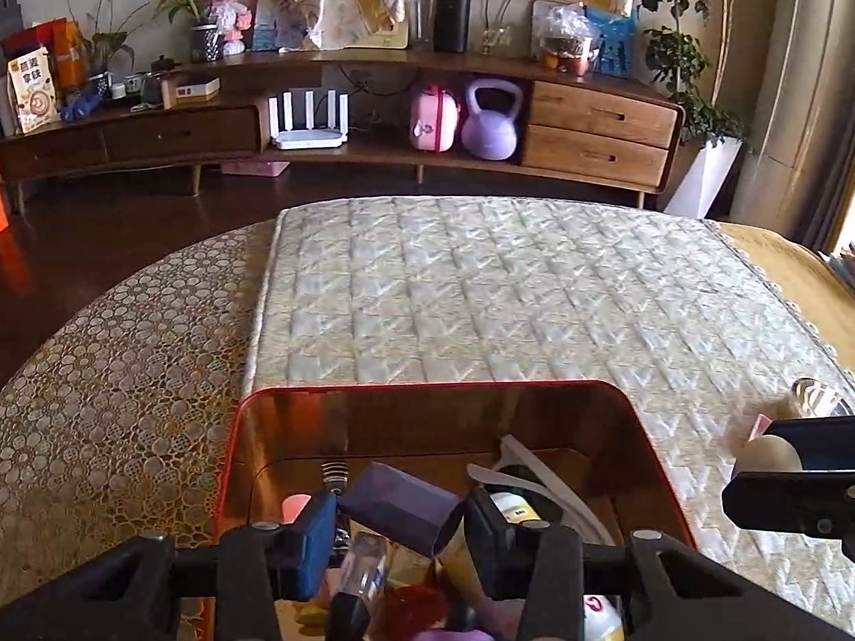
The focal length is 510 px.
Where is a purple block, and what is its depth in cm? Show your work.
Position in the image: (401, 514)
Endpoints: (386, 537), (415, 477)
Span in pixels = √((415 - 386)² + (537 - 477)²) = 67 px
True span ≈ 2.0 cm
Distance from the camera = focal length × true span / span in pixels = 510 × 2.0 / 67 = 15.2 cm
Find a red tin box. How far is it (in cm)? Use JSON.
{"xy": [432, 392], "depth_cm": 23.1}
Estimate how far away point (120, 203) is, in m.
1.591
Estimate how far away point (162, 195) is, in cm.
163.1
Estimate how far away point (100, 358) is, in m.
0.331
